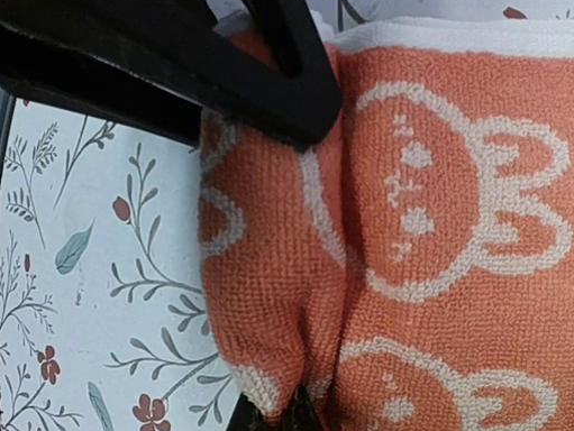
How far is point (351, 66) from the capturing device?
0.296 ft

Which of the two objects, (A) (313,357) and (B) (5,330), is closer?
(A) (313,357)

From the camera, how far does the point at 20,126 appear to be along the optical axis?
165mm

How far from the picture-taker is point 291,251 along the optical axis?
8.1 cm

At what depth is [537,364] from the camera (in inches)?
2.80

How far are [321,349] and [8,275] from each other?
16.6 cm

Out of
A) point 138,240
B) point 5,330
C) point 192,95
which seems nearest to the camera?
point 192,95

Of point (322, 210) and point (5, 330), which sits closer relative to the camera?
point (322, 210)

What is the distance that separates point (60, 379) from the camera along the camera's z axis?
0.457ft

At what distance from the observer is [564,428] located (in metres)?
0.066

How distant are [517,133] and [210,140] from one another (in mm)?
73

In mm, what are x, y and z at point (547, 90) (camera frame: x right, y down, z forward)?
(65, -30, 76)

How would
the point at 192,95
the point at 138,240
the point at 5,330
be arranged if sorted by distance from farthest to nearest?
the point at 5,330, the point at 138,240, the point at 192,95

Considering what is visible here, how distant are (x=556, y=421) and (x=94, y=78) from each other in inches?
5.43

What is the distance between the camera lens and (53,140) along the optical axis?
152 mm

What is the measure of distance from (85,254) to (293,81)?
109 millimetres

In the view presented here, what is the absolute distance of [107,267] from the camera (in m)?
0.133

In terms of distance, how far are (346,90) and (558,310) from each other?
7.4 cm

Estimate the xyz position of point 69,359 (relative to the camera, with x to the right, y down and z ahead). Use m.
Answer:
(-0.092, 0.063, 0.138)

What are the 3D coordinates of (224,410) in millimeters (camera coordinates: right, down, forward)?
(-20, 63, 111)

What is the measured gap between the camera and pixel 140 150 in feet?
0.431

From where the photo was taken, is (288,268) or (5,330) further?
(5,330)
